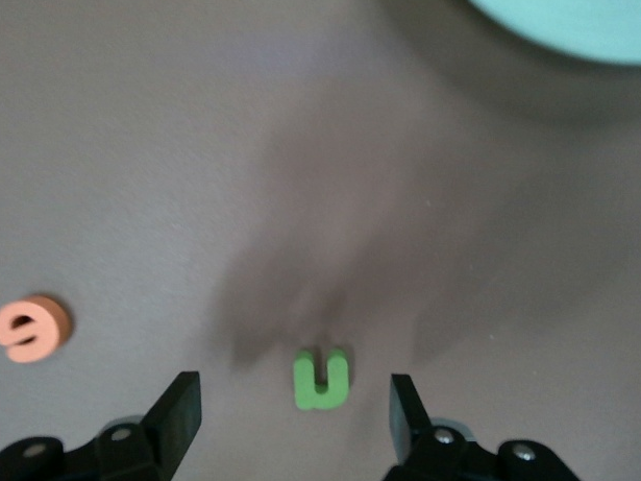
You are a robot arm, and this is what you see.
Query: Estimate how far from the lens pixel (302, 374) is. (in centimetres) Number only.
Result: 17.1
Query: From where this photo was taken, how far away is pixel (139, 429)? (in centimetres) Number only.
Result: 11.4
Query: Estimate the distance between the camera and pixel (383, 174). (in centimetres) Number only.
Result: 16.5
Query: What's the camera's distance to pixel (122, 315)? (in centimetres) Number only.
Result: 17.3
Query: Estimate the distance between the camera and pixel (484, 431). (in centimetres) Number only.
Result: 18.4
